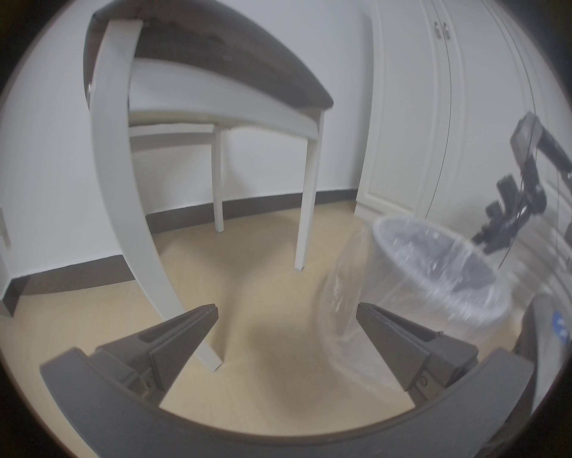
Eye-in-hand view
Between the point at (148,280) and the point at (210,340), which is at greater depth?
A: the point at (148,280)
B: the point at (210,340)
Answer: B
depth of the point at (262,96)
A: 13 centimeters
B: 26 centimeters
Answer: A
How far into the scene is the point at (404,149), counting from the camera?
A: 55 centimeters
B: 97 centimeters
C: 170 centimeters
D: 301 centimeters
Answer: A
For the point at (225,227) and the point at (420,227), whose distance to the camera is larger?
A: the point at (420,227)
B: the point at (225,227)
Answer: B
How far into the scene is the point at (154,177), counting from the camera?
A: 47 centimeters
B: 23 centimeters
Answer: A
